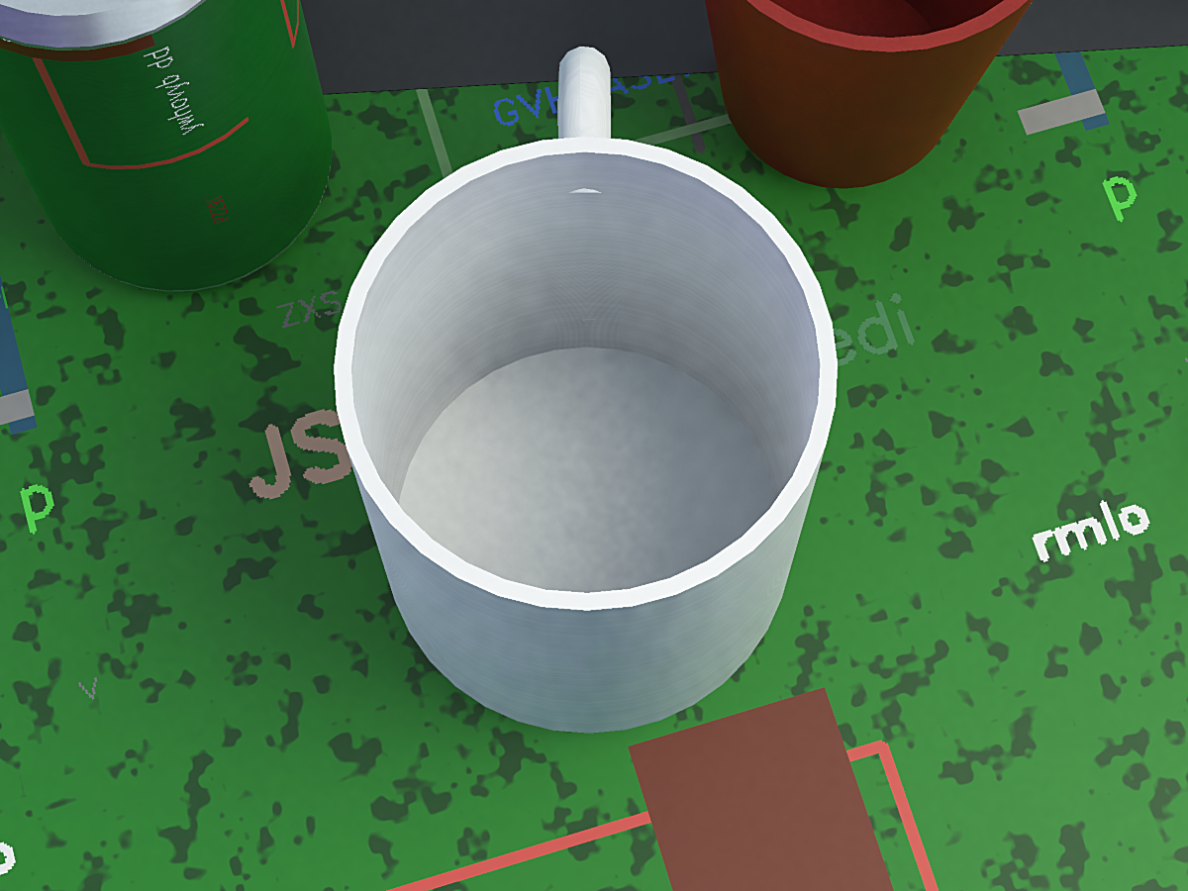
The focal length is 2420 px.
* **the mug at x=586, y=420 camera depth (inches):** 20.5
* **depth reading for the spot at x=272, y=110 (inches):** 18.8
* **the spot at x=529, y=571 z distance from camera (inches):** 20.0
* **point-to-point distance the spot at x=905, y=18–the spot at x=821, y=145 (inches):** 2.1
